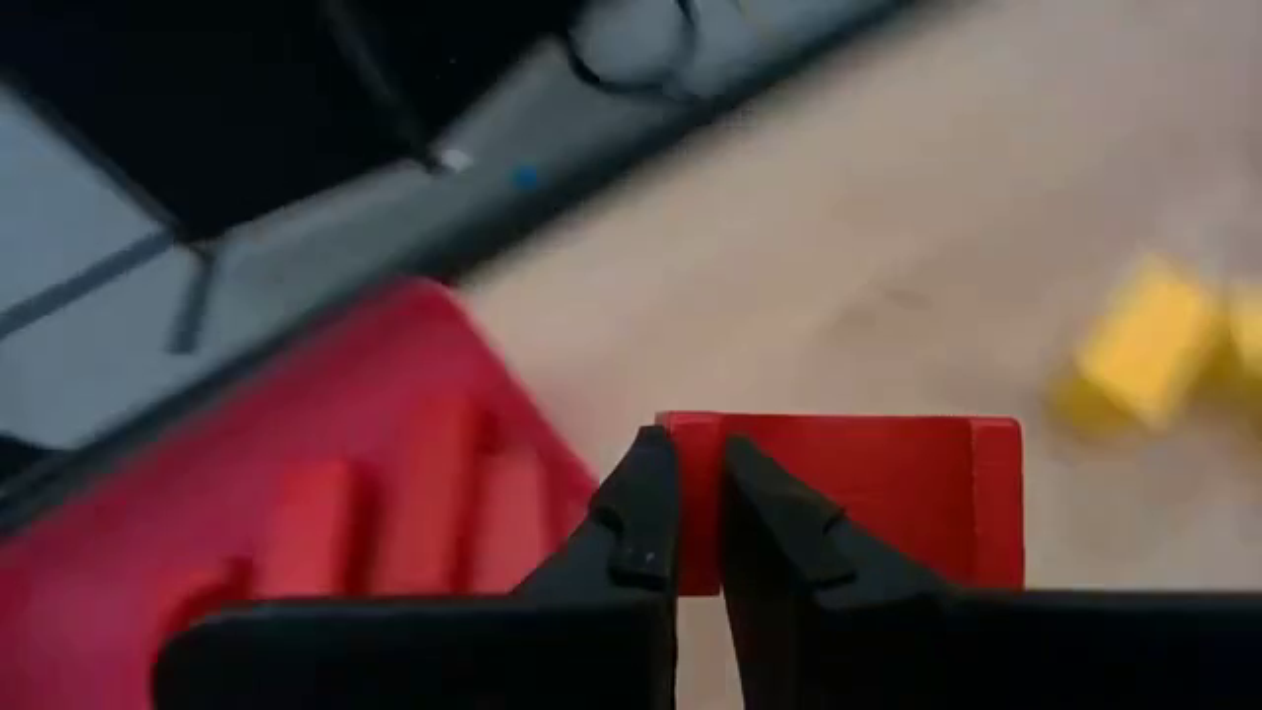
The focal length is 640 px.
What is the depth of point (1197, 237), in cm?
28.5
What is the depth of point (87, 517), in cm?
21.1
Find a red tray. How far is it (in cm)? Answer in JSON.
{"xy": [160, 525], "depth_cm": 22.4}
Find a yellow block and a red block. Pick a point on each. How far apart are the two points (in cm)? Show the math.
Yellow block: at (1140, 363), depth: about 23.2 cm
Red block: at (917, 474), depth: about 9.4 cm
Gap in the image plane: about 14.4 cm
Depth gap = 23.2 - 9.4 = 13.8 cm
Total distance = sqrt(gap in the image plane^2 + depth gap^2) = sqrt(14.4^2 + 13.8^2) = 19.9 cm
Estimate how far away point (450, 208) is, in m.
1.395
